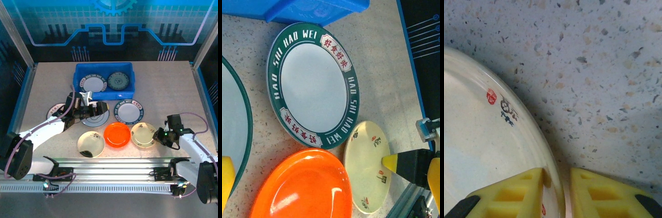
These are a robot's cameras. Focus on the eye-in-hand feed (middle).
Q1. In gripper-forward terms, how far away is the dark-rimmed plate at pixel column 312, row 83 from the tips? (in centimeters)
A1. About 19.6 cm

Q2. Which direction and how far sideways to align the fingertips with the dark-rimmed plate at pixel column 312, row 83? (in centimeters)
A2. 2.7 cm to the left

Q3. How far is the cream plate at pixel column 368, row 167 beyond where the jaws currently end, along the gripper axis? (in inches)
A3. About 7.8 in

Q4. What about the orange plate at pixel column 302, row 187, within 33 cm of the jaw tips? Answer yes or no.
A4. Yes

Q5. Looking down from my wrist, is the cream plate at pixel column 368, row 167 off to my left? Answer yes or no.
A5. No

